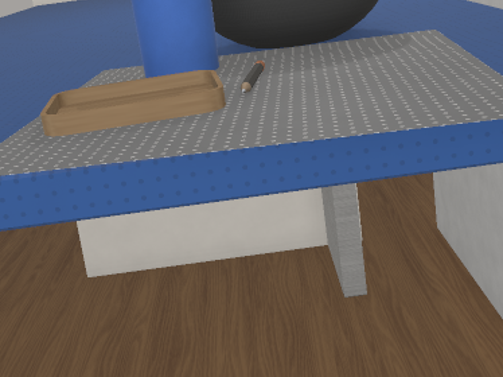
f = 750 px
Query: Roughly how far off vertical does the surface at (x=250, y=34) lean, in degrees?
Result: 50
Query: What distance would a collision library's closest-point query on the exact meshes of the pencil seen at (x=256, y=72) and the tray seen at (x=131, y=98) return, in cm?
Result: 1.3
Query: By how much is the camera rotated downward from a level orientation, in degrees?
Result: 19
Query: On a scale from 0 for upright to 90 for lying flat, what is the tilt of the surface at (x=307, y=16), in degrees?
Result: 38
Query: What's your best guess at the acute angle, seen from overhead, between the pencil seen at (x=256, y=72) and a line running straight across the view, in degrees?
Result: 83
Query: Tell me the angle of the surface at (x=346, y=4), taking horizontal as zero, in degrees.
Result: 57
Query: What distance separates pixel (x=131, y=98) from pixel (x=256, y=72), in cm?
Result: 9.2
